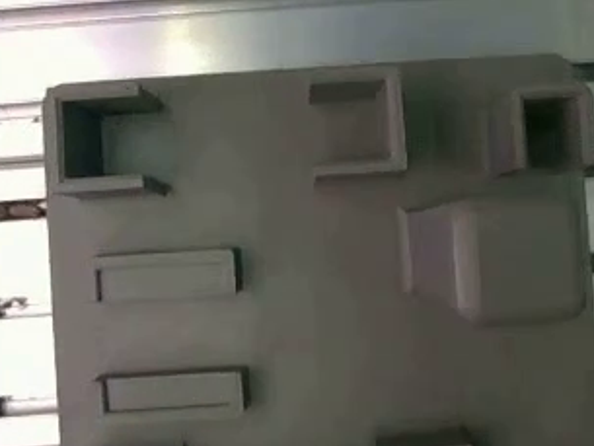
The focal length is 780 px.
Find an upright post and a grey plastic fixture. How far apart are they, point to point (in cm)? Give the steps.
Upright post: pixel (489, 252), depth: about 17.2 cm
Grey plastic fixture: pixel (275, 223), depth: about 30.9 cm
Gap in the image plane: about 5.4 cm
Depth gap = 30.9 - 17.2 = 13.7 cm
Total distance = sqrt(gap in the image plane^2 + depth gap^2) = sqrt(5.4^2 + 13.7^2) = 14.7 cm
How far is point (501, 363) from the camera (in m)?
0.31
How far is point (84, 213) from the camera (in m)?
0.31
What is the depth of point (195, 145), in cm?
31.1
